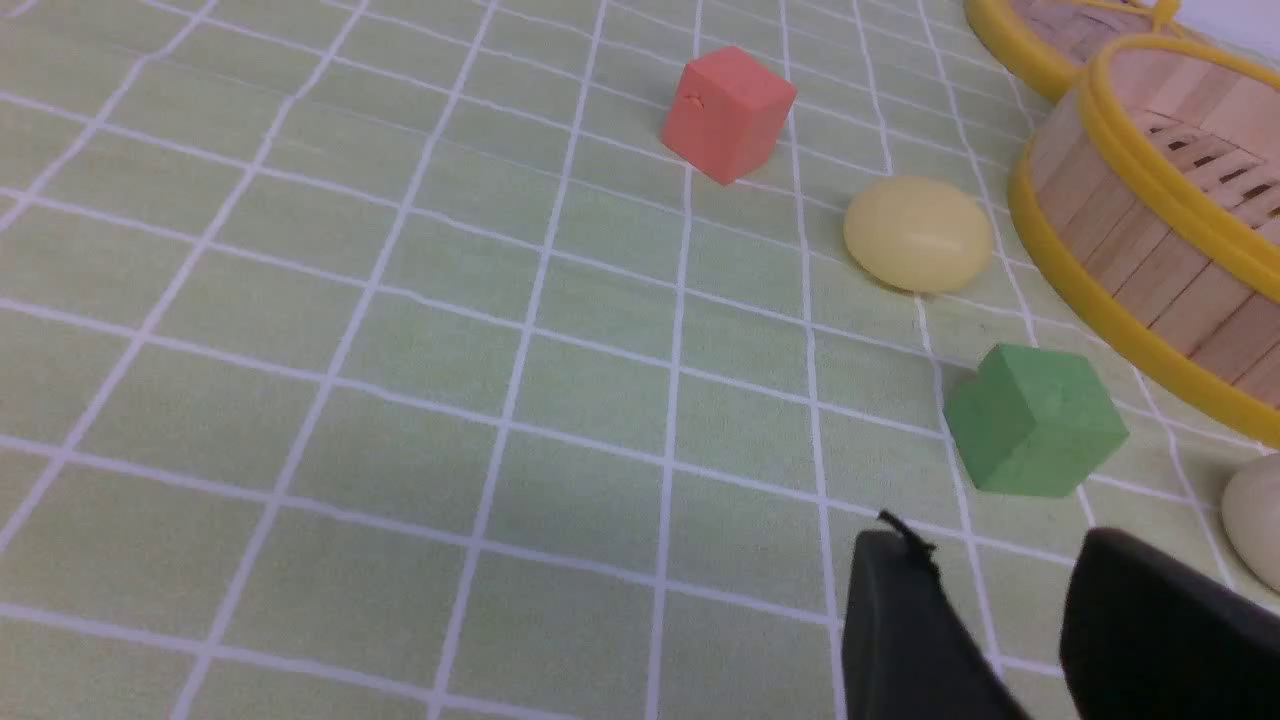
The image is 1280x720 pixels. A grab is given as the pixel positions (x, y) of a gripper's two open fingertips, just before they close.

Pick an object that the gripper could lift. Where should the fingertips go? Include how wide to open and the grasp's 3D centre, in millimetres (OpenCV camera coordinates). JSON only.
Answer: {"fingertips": [[668, 96], [773, 174]], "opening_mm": 56, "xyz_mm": [29, -94, 359]}

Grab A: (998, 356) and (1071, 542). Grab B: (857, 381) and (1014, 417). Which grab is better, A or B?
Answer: A

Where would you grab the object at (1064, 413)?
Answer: [[908, 372], [1126, 511]]

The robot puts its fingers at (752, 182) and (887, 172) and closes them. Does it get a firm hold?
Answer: No

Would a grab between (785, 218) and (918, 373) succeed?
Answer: No

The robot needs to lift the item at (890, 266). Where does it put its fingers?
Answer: [[802, 233], [1007, 275]]

